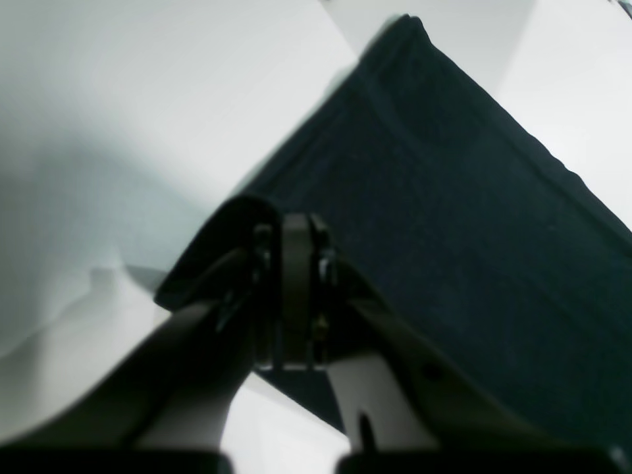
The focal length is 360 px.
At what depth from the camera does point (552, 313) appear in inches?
11.47

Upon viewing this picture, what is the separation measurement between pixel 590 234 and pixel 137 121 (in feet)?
1.27

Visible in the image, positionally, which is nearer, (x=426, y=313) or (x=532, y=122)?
(x=426, y=313)

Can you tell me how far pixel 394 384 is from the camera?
0.06 m

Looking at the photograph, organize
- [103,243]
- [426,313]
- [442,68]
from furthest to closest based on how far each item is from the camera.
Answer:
[442,68], [426,313], [103,243]

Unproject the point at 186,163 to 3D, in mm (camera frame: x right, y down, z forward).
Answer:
(-74, -42, 199)

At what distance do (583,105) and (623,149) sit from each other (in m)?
0.07

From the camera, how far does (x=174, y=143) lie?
0.659 ft

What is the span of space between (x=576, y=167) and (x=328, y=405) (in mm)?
350

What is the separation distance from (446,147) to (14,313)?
303 millimetres

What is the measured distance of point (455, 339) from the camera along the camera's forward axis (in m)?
0.24

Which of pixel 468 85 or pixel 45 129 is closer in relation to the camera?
pixel 45 129

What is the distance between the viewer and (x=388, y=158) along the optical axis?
0.884ft

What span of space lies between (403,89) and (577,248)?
20.7cm

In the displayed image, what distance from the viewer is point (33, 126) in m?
0.17

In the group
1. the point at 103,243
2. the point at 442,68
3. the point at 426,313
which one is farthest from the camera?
the point at 442,68

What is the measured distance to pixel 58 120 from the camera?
0.18 meters

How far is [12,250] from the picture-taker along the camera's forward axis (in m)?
0.15

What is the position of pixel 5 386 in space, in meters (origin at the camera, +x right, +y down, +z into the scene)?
(-0.125, 0.060, 0.132)

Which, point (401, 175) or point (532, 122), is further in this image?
point (532, 122)

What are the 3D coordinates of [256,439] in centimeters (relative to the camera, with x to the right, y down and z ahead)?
(-2.9, 9.7, 16.7)

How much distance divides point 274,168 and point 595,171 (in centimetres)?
35.0

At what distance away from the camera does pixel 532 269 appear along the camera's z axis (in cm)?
29.8
